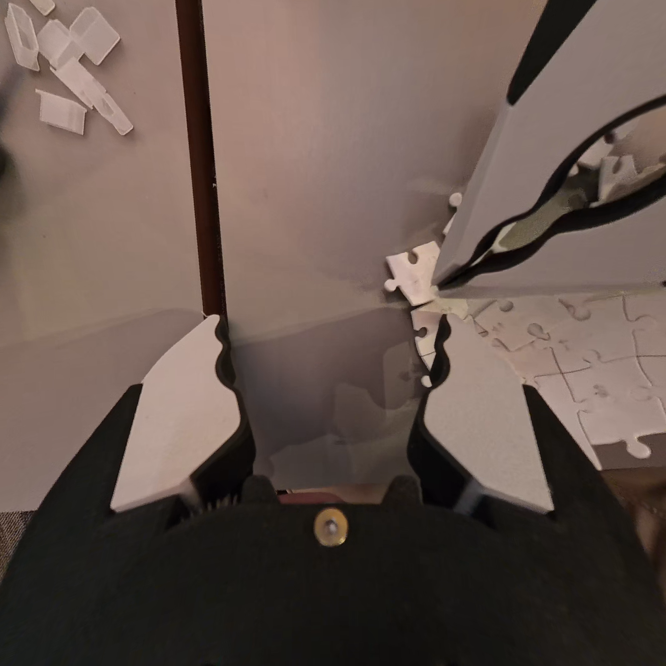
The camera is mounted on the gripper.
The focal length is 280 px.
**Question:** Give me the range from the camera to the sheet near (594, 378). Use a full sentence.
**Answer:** The sheet near (594, 378) sits 11.5 centimetres from the camera.

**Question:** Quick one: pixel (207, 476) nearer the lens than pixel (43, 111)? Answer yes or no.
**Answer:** yes

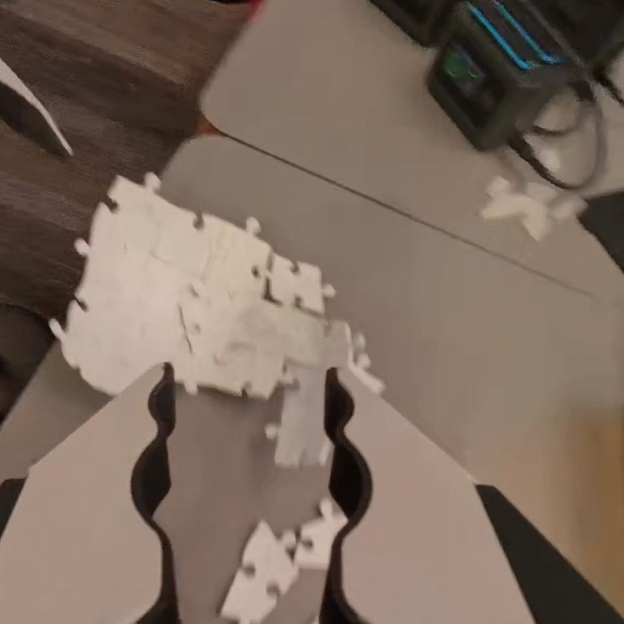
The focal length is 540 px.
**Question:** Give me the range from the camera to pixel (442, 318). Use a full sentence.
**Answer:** Pixel (442, 318) sits 30.5 centimetres from the camera.

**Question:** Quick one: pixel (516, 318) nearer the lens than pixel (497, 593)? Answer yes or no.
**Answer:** no

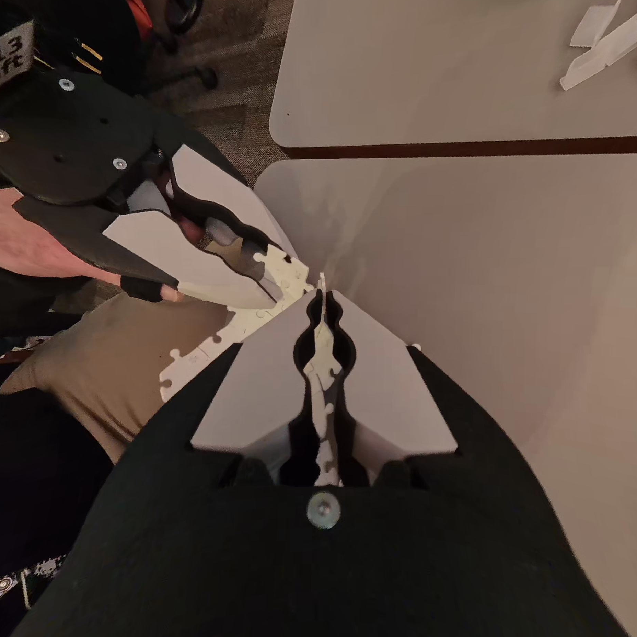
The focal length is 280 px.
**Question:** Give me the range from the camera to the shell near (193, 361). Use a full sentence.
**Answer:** The shell near (193, 361) sits 17.8 centimetres from the camera.

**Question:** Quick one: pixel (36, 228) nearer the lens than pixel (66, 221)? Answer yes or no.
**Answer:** no

